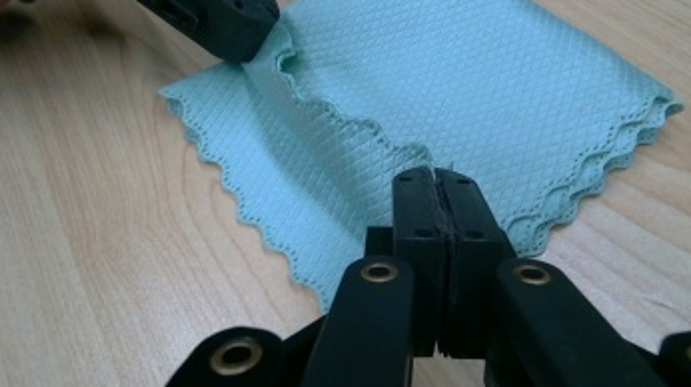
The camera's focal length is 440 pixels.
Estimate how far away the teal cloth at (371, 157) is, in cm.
14.6
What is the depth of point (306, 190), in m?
0.13
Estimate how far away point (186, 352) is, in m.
0.11
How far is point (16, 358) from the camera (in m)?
0.12
